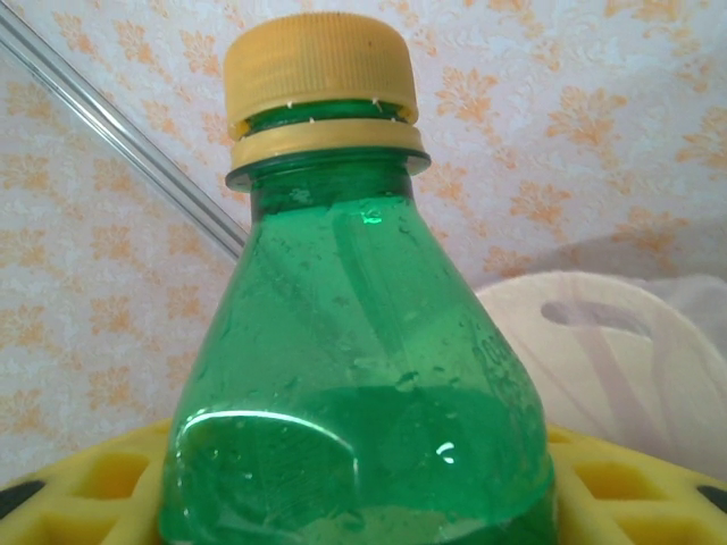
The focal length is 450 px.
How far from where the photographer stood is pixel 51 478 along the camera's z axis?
6.5cm

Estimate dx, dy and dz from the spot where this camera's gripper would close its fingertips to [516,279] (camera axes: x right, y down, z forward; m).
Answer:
(0.111, -0.027, 0.241)

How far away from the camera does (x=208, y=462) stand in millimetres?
54

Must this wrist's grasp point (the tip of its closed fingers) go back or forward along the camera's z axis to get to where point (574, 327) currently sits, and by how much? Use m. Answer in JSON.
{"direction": "forward", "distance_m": 0.240}

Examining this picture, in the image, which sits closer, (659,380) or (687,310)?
(687,310)

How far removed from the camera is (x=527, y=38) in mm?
317

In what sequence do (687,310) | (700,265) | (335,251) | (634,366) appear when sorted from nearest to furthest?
(335,251), (687,310), (634,366), (700,265)

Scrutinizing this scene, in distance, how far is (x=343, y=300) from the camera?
0.060 m

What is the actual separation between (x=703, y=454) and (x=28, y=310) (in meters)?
0.677

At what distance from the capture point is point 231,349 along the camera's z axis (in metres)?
0.061

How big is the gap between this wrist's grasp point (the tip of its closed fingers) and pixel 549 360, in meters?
0.320

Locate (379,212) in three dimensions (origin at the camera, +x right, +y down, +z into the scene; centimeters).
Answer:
(0.2, -0.9, 6.8)

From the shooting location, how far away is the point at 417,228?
0.234ft

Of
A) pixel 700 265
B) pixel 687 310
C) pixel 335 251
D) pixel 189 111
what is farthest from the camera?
pixel 189 111

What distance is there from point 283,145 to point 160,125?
59.7 cm

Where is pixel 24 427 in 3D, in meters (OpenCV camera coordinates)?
(-0.382, 0.176, 0.489)

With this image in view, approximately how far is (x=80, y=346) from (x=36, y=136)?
26.9cm

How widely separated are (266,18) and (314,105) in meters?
0.396

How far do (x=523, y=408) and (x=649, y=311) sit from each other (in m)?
0.236

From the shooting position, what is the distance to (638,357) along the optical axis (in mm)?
309

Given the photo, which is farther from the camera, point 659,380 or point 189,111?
point 189,111

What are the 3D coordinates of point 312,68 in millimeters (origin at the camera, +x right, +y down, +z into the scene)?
(-8, -30, 66)

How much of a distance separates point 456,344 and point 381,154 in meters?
0.031

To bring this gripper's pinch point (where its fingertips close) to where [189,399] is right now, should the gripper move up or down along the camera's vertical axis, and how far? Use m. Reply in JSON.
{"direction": "up", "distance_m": 0.017}

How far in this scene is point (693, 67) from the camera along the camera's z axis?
11.28 inches

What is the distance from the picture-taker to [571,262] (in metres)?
0.449

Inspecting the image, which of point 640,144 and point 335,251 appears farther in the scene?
point 640,144
